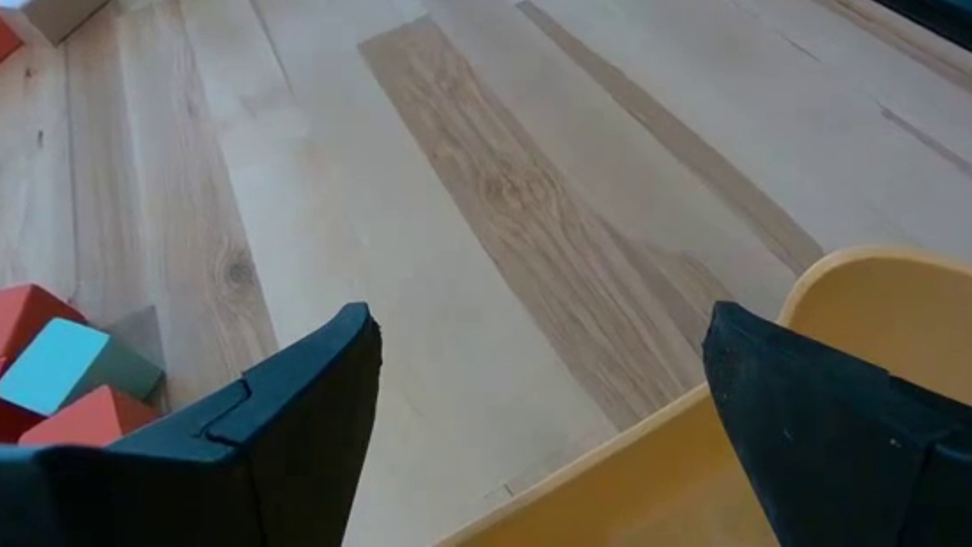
Q: If the small orange cube at pixel (0, 317) were pushed a little toward the left edge of the frame, would it get farther from the centre?
A: yes
Q: If we cropped this photo down to only its left half, would the small orange cube at pixel (0, 317) still be in it?
A: yes
